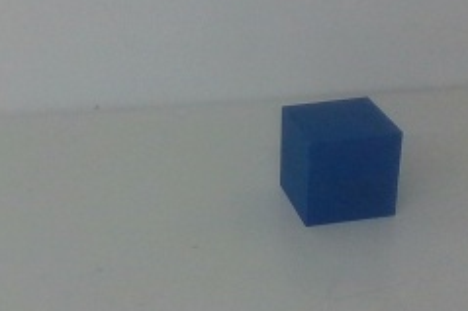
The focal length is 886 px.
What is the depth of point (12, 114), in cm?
62.8
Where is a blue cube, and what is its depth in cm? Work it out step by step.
Position in the image: (339, 159)
Endpoints: (341, 100), (341, 222)
Size in the image = 222 − 100 = 122 px
Real size ≈ 7.0 cm
Depth = focal length × real size ÷ size in the image = 886 × 7.0 ÷ 122 = 50.8 cm
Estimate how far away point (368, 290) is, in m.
0.423
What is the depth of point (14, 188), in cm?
54.0
